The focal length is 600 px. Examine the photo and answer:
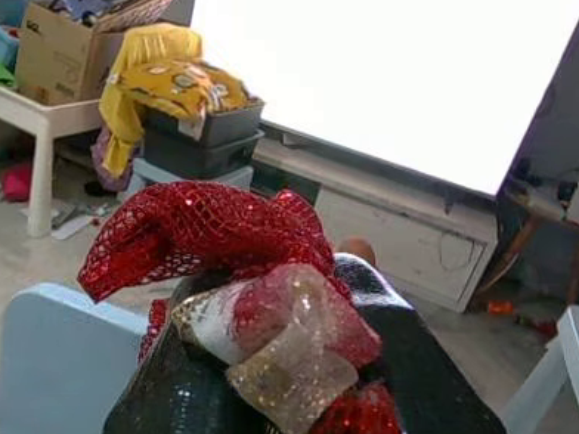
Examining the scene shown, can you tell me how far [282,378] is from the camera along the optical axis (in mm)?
60

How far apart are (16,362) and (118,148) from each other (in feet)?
4.03

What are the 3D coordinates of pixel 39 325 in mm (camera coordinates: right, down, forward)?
(-212, 91, 484)

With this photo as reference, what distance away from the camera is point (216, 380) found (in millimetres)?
60

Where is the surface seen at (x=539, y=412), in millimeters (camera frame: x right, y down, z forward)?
(473, 375, 1182)

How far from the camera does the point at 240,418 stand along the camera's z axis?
0.194 feet

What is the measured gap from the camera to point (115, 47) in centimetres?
168.3

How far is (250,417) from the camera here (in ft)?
0.20

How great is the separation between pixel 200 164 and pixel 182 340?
156.9cm

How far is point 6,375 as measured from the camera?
19.79 inches

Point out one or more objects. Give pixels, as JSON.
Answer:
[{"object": "crumpled red mesh wrapper", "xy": [237, 288]}]

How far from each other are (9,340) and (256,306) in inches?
19.97

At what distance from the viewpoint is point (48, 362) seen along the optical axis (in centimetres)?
48.7

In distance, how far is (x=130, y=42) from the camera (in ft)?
5.14
